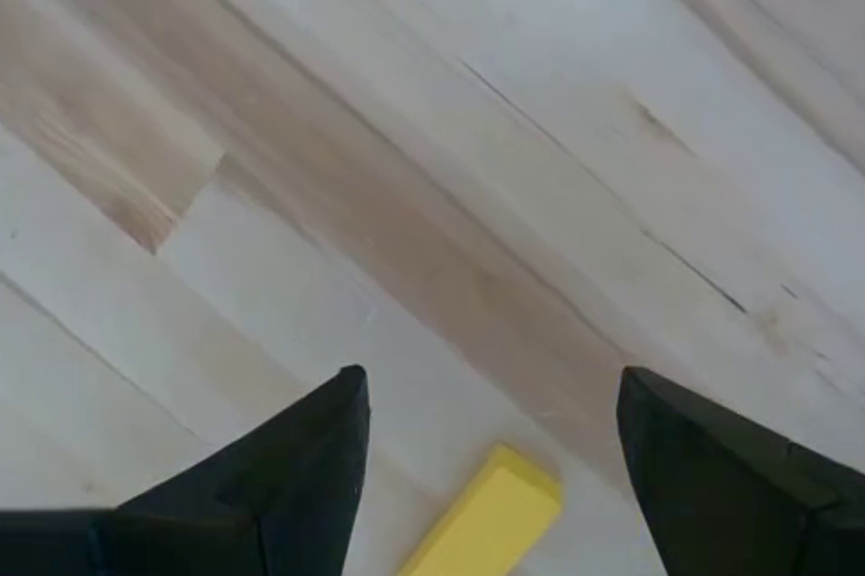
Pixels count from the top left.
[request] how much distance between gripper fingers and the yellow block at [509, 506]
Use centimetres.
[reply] 8 centimetres
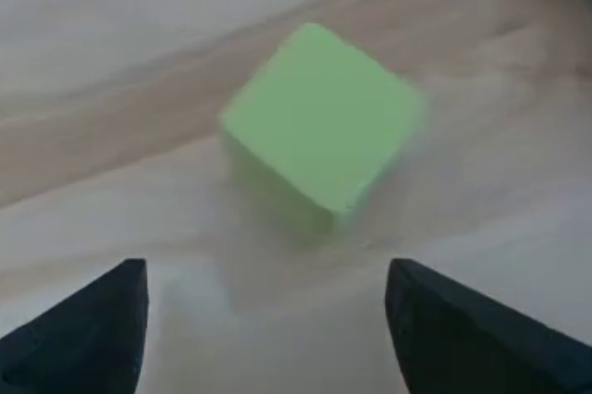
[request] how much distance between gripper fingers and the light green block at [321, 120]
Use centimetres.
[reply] 3 centimetres
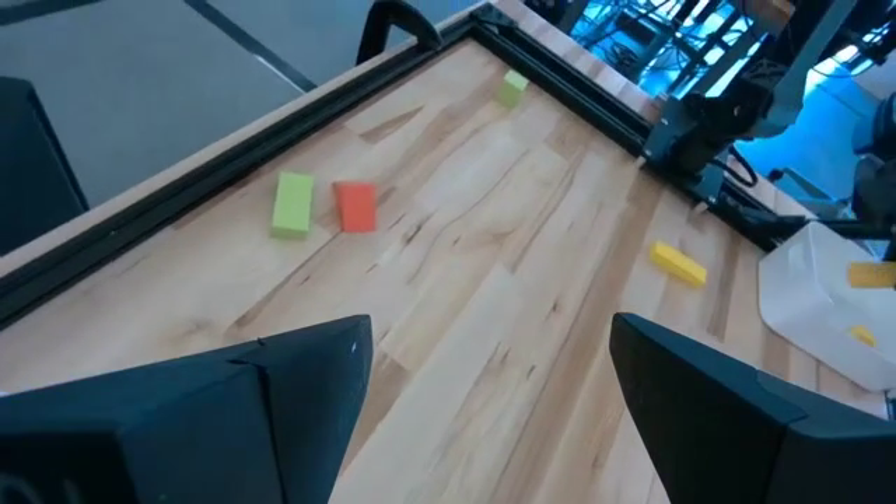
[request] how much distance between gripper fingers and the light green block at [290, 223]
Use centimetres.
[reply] 31 centimetres
